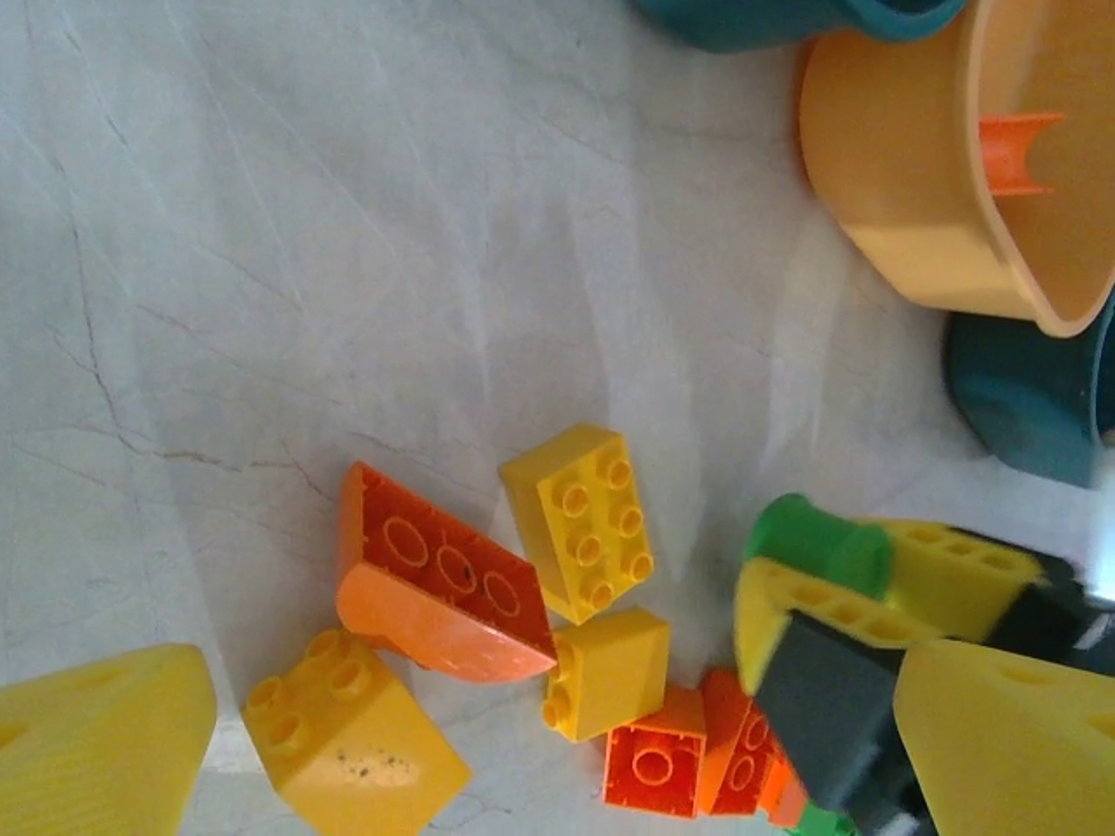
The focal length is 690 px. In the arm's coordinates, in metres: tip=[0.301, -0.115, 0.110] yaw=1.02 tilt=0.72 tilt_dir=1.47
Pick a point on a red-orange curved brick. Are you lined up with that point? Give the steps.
Red-orange curved brick: at (436, 575)
Spot straight below the gripper: (367, 555)
Offset right in the image ~ 0.018 m
Offset up in the image ~ -0.011 m
Image right, in the arm's axes = (cos(yaw), sin(yaw)) = (cos(1.02), sin(1.02)) = (0.523, 0.852)
Image up, in the arm's axes = (-sin(yaw), cos(yaw)) = (-0.852, 0.523)
Move = offset right * image right + offset up * image up = 0.018 * (0.523, 0.852) + (-0.011) * (-0.852, 0.523) = (0.019, 0.010) m
Target = tip + move = (0.301, -0.115) + (0.019, 0.010) = (0.320, -0.105) m
Length of the move = sqrt(0.019**2 + 0.010**2) = 0.021 m
Lined up (within 0.02 m)? 0.021 >= 0.02, so no
